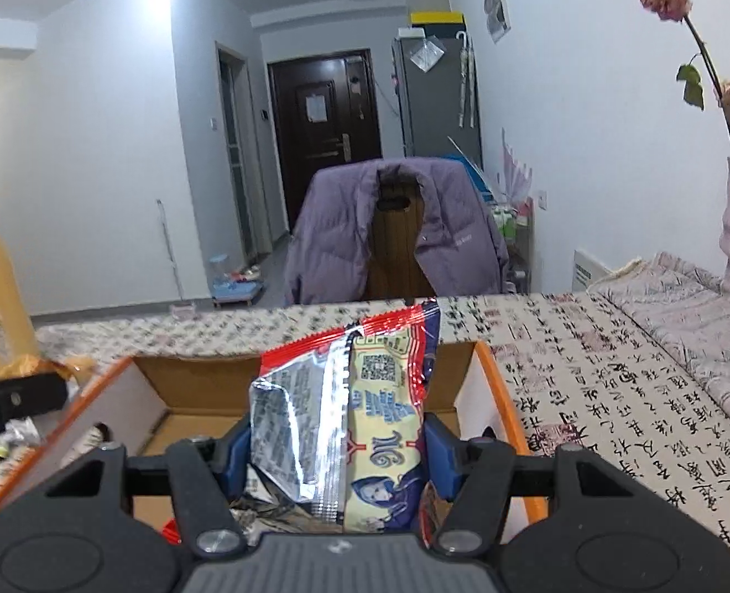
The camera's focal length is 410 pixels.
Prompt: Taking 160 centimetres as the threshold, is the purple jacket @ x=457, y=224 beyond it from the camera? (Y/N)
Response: N.

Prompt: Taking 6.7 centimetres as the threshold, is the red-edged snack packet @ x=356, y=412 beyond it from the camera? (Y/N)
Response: Y.

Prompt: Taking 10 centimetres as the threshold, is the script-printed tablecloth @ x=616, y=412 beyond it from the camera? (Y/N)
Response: Y.

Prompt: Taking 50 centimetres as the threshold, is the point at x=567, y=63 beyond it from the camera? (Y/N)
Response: Y.

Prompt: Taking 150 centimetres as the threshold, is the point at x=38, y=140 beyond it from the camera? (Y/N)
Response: Y.

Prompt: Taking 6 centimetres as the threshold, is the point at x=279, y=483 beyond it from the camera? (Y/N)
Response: Y.

